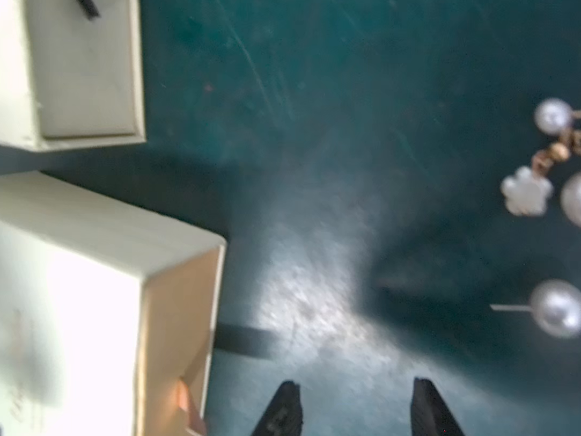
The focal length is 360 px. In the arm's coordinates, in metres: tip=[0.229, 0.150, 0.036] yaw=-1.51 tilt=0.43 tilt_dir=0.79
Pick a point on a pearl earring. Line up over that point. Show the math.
Pearl earring: at (558, 304)
Where the gripper would land: (366, 349)
Offset right in the picture ≈ 0.054 m
Offset up in the picture ≈ 0.025 m
Picture right, in the arm's axes = (cos(yaw), sin(yaw)) = (cos(-1.51), sin(-1.51)) = (0.061, -0.998)
Picture up, in the arm's axes = (-sin(yaw), cos(yaw)) = (0.998, 0.061)
Move = offset right × picture right + offset up × picture up = 0.054 × (0.061, -0.998) + 0.025 × (0.998, 0.061) = (0.028, -0.052) m
Goal = tip + move = (0.229, 0.150) + (0.028, -0.052) = (0.257, 0.098) m
Length of the move = √(0.028² + (-0.052)²) = 0.059 m
Lined up to begin with (within 0.02 m)? 0.059 ≥ 0.02, so no
